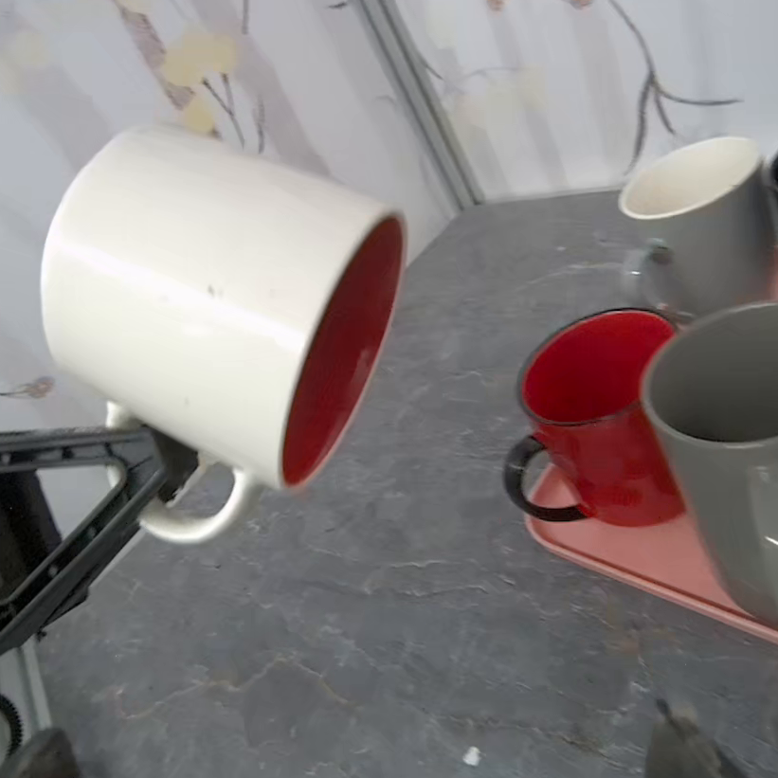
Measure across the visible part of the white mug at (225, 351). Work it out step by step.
Real span ≈ 10.0 cm
Edge pixels: (41, 286), (358, 399)
Span in the image = √((358 - 41)² + (399 - 286)²) = 337 px
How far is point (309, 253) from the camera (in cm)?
15.6
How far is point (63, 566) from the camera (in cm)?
20.4
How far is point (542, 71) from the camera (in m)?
0.70
